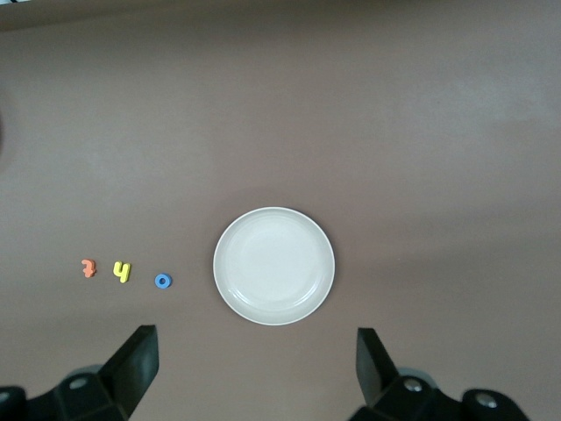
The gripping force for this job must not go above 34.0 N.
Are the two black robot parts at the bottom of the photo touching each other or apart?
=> The two black parts are apart, with a wide gap between them.
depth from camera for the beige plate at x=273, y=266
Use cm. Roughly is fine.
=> about 58 centimetres
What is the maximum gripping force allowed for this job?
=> 34.0 N
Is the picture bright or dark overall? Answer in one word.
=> Bright
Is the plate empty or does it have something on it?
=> Empty
